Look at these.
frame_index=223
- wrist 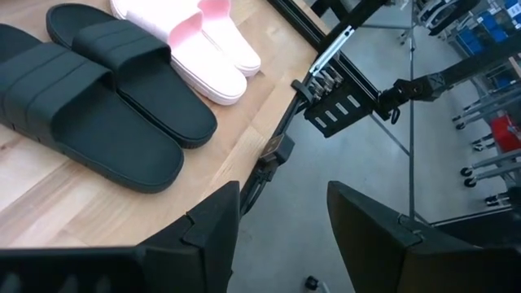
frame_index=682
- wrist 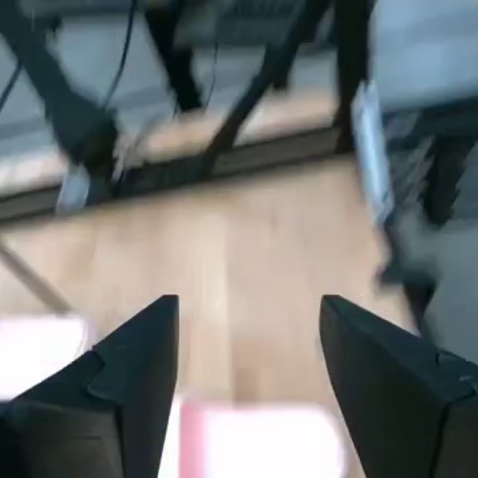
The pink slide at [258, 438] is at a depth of 37.4 cm.
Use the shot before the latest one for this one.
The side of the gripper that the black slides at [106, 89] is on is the left.
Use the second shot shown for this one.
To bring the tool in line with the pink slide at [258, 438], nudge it right.
